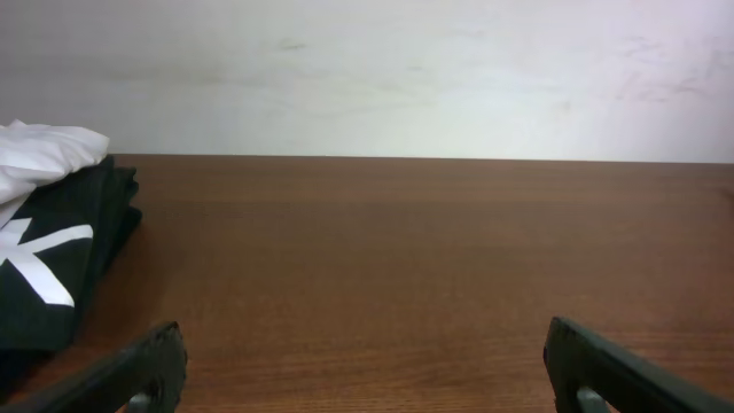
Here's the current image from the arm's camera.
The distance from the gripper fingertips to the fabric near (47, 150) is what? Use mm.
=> 366 mm
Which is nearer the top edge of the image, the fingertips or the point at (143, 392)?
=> the fingertips
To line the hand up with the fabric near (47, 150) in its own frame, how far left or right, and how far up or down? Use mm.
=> 278 mm to the left / 24 mm down
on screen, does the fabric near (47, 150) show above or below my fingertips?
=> above
